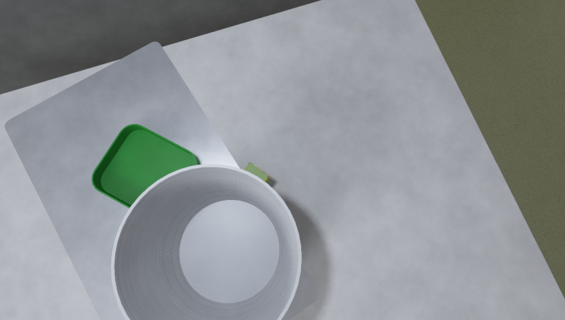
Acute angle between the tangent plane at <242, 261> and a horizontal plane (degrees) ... 0°
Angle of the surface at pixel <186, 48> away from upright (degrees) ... 90°
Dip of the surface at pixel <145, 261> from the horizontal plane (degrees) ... 84°
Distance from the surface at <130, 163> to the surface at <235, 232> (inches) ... 8 inches
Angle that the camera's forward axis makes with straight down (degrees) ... 13°
